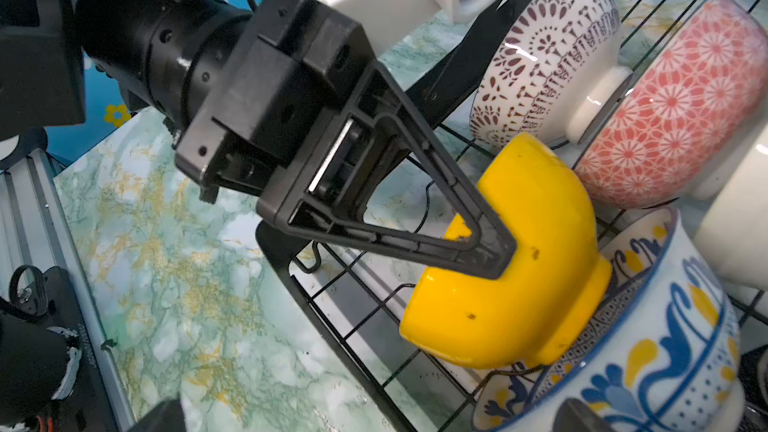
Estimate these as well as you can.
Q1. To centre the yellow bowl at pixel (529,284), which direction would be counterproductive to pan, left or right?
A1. Left

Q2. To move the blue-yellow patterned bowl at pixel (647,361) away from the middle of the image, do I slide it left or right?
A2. Right

